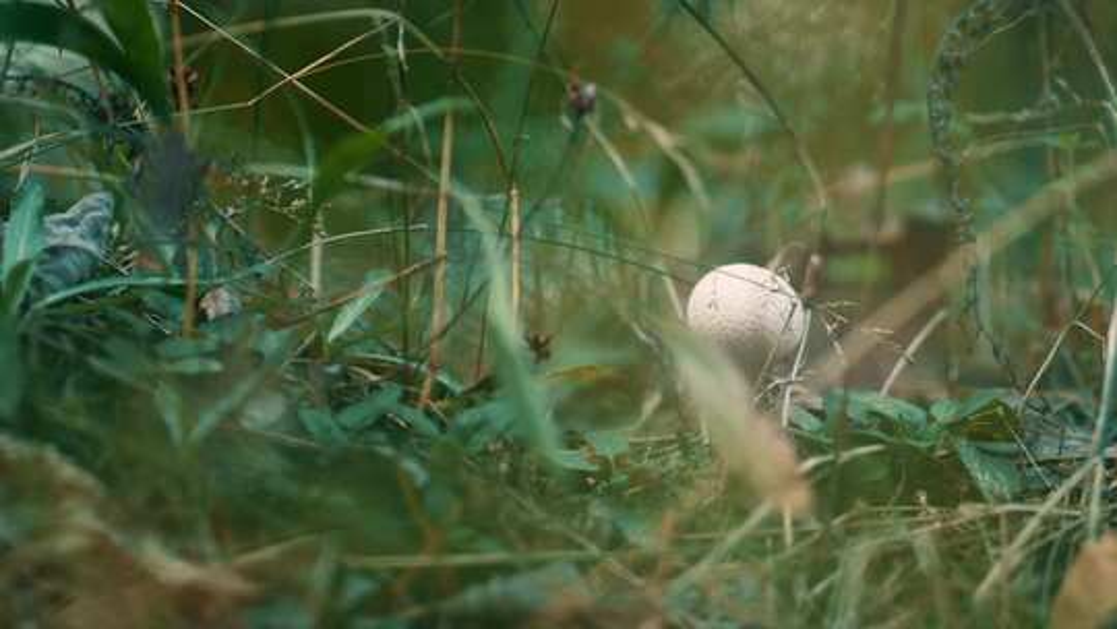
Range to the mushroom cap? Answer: 0.753 meters
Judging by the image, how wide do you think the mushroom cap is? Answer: 0.044 meters
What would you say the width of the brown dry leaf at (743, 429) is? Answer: 0.015 meters
